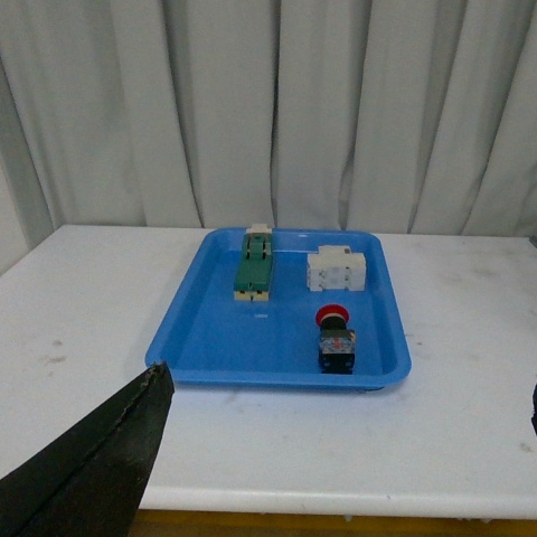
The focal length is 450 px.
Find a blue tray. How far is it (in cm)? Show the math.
Position in the image: (214, 338)
Edges: (170, 304), (398, 312)
Apparent size = √((398 - 170)² + (312 - 304)²) = 228 px
Real size ≈ 26.1 cm
Distance from the camera = focal length × real size / apparent size = 450 × 26.1 / 228 = 51.5 cm
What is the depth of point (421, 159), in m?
0.683
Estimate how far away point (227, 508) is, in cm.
35.4
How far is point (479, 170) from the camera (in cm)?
68.8
